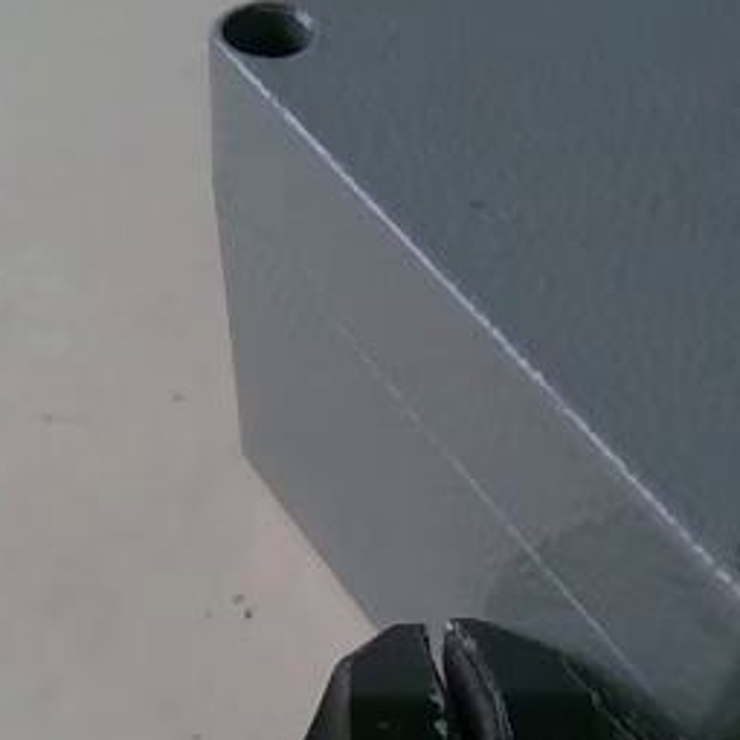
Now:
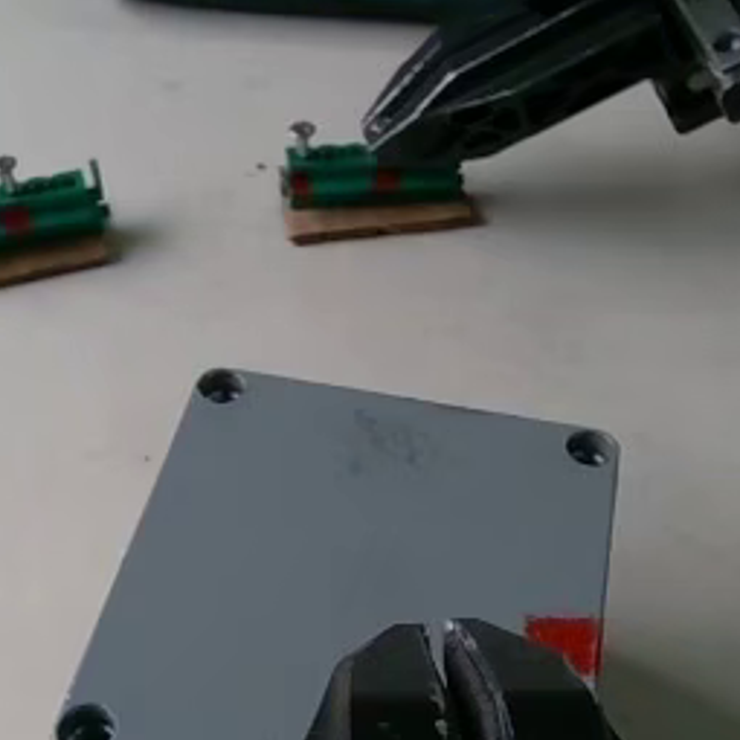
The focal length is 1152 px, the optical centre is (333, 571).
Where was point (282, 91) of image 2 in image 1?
out of view
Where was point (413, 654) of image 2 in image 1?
on the gripper
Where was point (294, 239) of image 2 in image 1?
out of view
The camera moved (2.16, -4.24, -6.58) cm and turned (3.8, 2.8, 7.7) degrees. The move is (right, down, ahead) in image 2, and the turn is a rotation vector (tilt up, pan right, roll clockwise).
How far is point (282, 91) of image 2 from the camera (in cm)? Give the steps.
In image 1: out of view, so can't triangulate
Estimated depth: about 33.7 cm
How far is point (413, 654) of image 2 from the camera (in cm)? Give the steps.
In image 1: it moves with the camera, so can't triangulate
Estimated depth: about 8.7 cm
